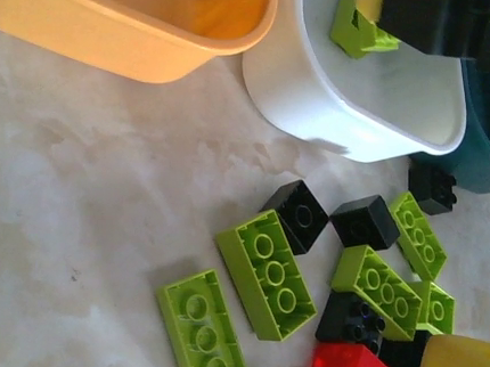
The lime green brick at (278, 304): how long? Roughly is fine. 63 mm
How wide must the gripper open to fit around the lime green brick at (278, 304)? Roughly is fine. 37 mm
